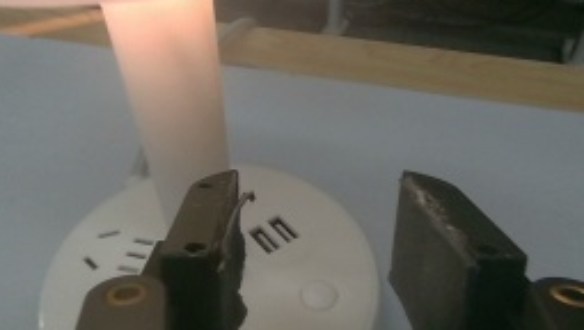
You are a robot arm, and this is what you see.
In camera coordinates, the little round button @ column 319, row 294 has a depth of 16.1 centimetres.
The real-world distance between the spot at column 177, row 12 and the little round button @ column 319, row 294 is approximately 10.1 centimetres.
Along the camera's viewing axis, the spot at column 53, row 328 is 15.0 centimetres out.
